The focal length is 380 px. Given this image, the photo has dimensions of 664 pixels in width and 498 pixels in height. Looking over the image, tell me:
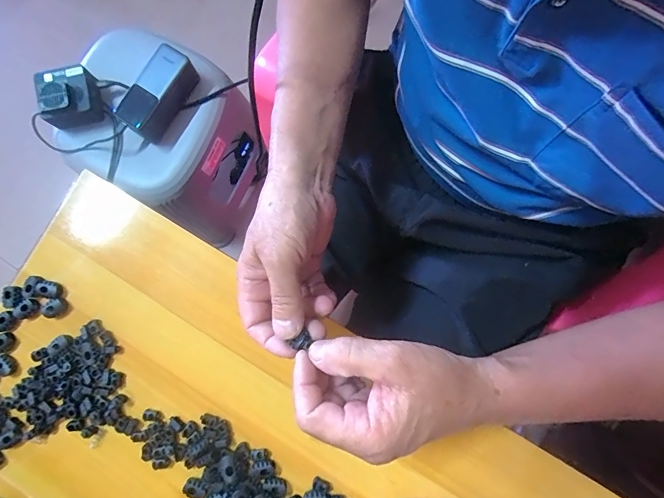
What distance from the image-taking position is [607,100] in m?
0.24

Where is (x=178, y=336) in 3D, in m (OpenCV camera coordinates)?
(-0.153, 0.086, 0.360)

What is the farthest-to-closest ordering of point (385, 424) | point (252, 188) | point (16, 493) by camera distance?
point (252, 188) > point (16, 493) > point (385, 424)

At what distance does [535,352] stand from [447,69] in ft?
0.70

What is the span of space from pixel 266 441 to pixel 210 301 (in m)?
0.14

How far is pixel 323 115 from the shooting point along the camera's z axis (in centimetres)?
30.4

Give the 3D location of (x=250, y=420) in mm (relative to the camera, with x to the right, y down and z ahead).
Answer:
(-78, 163, 353)

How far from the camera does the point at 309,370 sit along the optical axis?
256mm

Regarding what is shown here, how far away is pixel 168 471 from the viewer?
341 millimetres

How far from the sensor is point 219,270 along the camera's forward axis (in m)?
0.37

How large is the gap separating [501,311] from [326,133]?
27.3 cm

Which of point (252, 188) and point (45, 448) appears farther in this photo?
point (252, 188)

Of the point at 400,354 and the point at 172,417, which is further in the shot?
the point at 172,417

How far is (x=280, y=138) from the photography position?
283 millimetres

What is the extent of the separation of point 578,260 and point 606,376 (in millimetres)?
189

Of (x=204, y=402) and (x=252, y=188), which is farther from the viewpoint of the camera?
(x=252, y=188)

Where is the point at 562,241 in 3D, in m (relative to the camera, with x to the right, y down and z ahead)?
(0.226, -0.008, 0.407)

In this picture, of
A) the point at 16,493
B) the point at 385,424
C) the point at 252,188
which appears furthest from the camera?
the point at 252,188

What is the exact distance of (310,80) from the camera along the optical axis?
303 mm

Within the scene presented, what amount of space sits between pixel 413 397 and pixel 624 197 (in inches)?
7.94

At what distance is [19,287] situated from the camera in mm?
342

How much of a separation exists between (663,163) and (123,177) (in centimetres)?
61.7

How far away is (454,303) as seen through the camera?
42.9 centimetres
